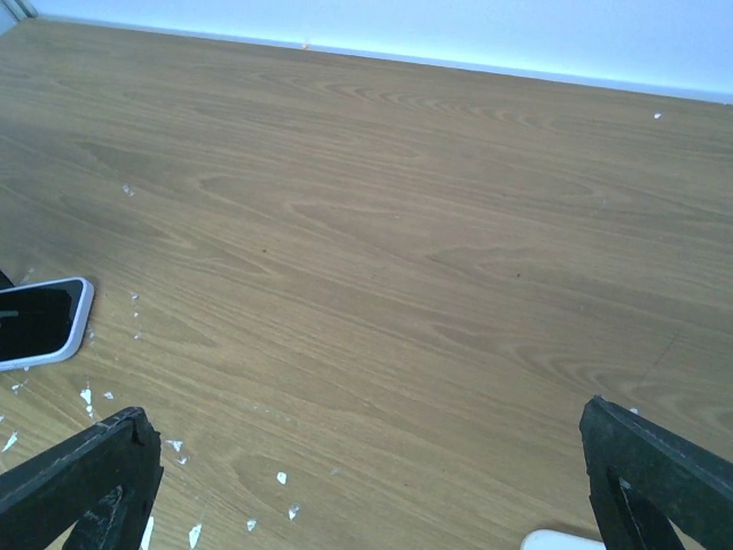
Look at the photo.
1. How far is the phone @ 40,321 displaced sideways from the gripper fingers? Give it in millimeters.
Left 272 mm.
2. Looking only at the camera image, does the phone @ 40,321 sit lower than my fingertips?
No.
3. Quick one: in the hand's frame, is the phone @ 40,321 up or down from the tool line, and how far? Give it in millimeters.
Down 124 mm.
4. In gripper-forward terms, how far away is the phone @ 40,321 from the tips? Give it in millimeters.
About 242 mm.
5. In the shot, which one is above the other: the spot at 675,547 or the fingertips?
The fingertips.
